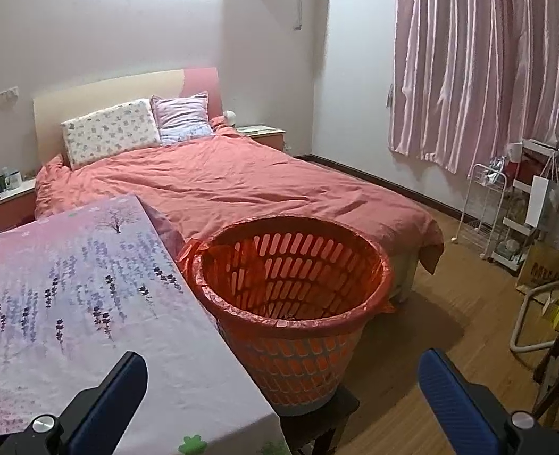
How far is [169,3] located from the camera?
6.580 ft

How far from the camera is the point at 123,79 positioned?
200.8 cm

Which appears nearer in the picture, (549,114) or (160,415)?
(160,415)

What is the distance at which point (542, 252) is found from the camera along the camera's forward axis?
1.328m

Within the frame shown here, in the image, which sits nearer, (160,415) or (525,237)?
(160,415)

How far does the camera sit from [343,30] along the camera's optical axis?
8.694 ft

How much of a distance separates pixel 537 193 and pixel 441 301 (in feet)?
2.571

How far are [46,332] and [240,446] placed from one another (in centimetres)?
24.7

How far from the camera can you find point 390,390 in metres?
0.973

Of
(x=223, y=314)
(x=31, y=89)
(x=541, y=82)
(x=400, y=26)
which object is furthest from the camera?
(x=400, y=26)

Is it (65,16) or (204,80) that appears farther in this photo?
(204,80)

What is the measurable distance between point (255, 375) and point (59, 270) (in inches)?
12.33

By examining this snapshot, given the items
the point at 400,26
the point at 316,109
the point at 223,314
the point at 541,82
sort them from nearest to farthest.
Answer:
the point at 223,314, the point at 541,82, the point at 400,26, the point at 316,109

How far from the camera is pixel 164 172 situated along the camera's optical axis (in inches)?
65.18

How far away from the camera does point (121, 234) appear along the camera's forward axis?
1.577 ft

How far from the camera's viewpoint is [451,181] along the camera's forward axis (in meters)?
2.270

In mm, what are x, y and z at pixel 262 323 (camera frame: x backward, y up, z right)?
(-332, -100, -18)

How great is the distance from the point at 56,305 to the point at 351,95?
2.980m

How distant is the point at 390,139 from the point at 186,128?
1623mm

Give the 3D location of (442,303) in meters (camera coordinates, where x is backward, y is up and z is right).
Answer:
(-1.377, -0.343, 0.768)

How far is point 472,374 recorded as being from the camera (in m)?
0.992

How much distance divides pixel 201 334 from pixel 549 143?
7.295ft

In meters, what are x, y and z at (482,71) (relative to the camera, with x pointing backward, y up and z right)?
(-1.756, 1.109, 1.373)
